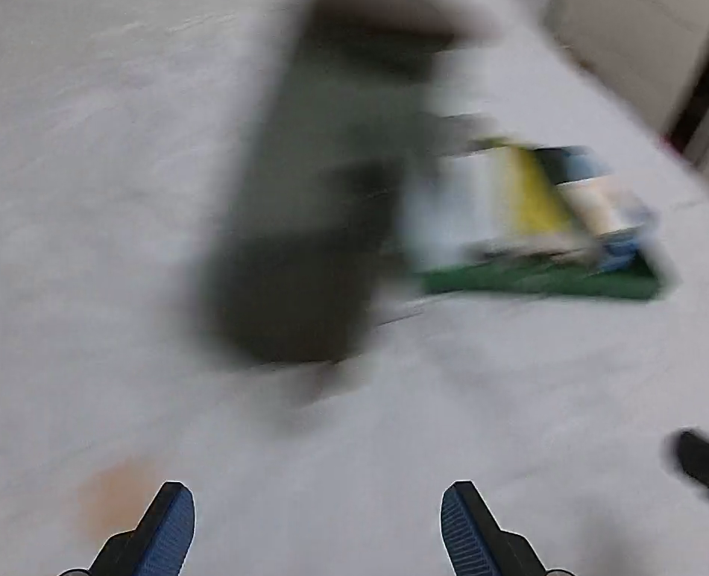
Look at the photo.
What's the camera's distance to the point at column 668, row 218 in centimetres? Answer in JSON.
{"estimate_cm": 50.7}

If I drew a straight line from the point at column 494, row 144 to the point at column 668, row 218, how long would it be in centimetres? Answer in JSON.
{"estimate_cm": 29.0}

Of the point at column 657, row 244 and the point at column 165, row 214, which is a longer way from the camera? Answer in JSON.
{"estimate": "point at column 657, row 244"}

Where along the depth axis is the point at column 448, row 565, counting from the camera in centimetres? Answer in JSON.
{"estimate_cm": 19.2}

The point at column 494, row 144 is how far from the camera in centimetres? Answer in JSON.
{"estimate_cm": 43.4}

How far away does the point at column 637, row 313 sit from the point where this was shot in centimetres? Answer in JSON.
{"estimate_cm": 35.3}

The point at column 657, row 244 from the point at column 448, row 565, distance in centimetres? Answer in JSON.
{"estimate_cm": 44.5}

